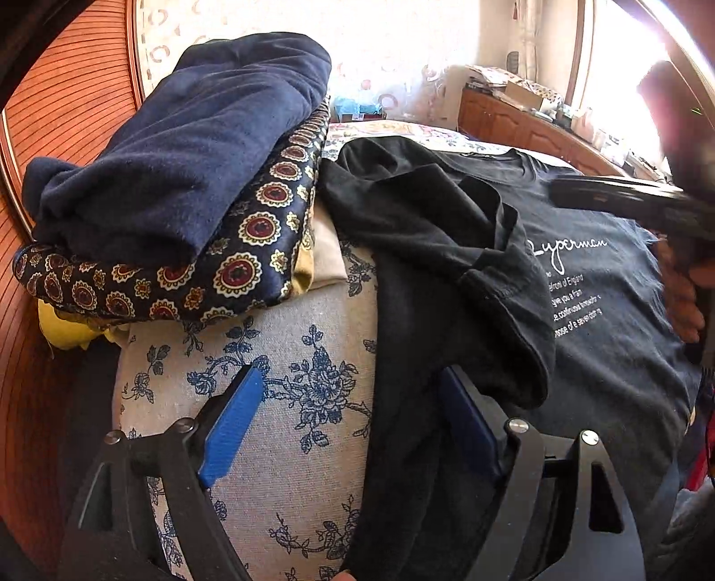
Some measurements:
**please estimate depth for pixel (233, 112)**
Roughly 9.2 cm from the viewpoint.

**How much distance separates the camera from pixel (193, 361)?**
It's about 11.5 cm away.

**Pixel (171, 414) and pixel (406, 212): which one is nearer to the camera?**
Pixel (171, 414) is nearer the lens.

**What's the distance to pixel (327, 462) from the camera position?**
That's 9.3 cm.

